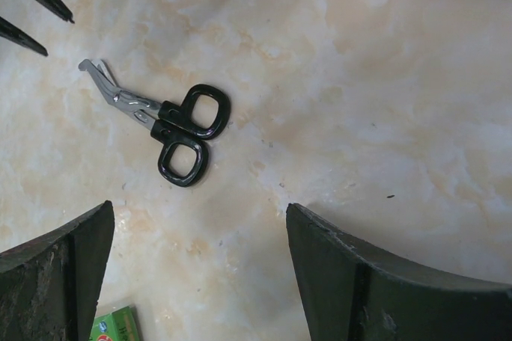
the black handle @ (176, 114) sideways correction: 16 millimetres to the left
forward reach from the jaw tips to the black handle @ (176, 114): 75 millimetres
